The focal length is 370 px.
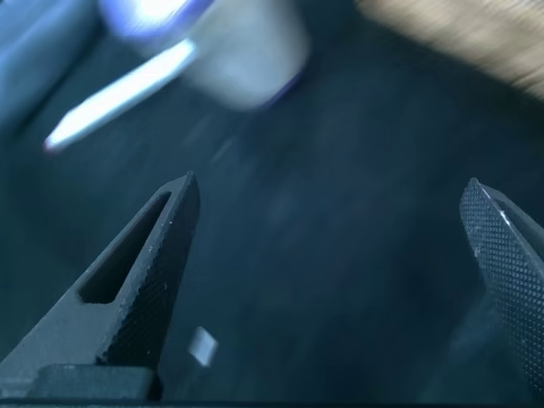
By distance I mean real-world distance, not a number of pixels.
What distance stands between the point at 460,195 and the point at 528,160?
0.041m

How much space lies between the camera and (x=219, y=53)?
293mm

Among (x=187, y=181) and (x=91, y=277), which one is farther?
(x=187, y=181)

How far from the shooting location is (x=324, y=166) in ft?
0.818

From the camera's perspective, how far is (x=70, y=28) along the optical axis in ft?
1.144

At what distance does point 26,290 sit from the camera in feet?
1.188

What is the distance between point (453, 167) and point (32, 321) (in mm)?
383

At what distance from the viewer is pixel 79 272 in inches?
13.24

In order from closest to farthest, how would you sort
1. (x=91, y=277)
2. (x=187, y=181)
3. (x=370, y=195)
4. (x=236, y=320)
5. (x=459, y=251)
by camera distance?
(x=91, y=277)
(x=187, y=181)
(x=459, y=251)
(x=370, y=195)
(x=236, y=320)

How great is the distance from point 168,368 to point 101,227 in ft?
0.437

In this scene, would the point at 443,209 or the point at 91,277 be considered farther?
the point at 443,209

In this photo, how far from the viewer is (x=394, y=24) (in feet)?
0.777

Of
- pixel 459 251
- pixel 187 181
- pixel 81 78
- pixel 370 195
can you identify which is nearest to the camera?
pixel 187 181

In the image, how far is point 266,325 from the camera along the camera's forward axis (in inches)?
10.19

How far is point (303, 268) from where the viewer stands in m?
0.251

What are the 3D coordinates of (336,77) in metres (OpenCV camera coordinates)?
(0.044, -0.087, 0.251)

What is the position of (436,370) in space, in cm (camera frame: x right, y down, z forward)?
(9.8, 9.8, 20.9)

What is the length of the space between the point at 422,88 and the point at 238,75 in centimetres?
13.6

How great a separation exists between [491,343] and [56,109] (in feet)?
1.338

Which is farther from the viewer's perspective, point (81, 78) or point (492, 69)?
point (81, 78)

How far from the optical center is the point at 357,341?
0.756 ft

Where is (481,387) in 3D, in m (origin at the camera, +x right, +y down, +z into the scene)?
(0.119, 0.104, 0.198)

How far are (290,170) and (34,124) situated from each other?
277 millimetres
